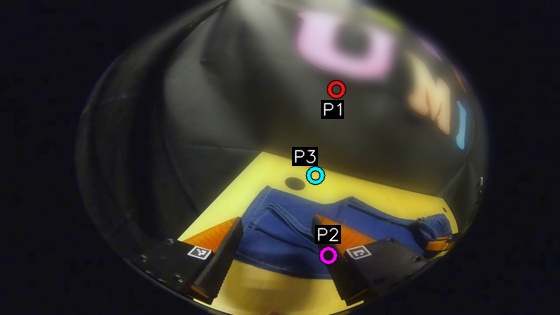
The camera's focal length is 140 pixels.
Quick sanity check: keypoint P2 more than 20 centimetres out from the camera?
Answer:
No.
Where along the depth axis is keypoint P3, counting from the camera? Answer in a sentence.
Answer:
It's about 42.0 centimetres away.
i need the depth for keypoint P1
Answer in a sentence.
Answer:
It's about 32.4 centimetres away.
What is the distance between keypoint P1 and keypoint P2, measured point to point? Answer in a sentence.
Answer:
It's about 41.1 centimetres.
